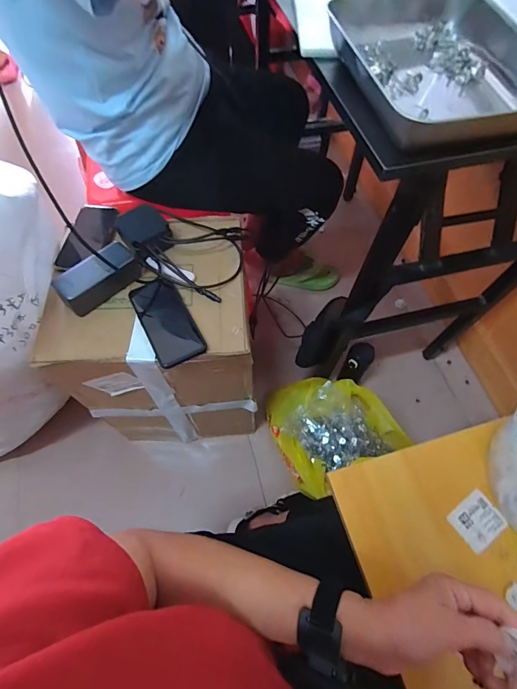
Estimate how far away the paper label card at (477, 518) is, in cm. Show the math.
Edges: (459, 503), (494, 541)
True size ≈ 6.3 cm
Apparent size = √((494 - 459)² + (541 - 503)²) = 52 px
Focal length ≈ 360 px
Distance from the camera = focal length × true size / apparent size = 360 × 6.3 / 52 = 43.6 cm
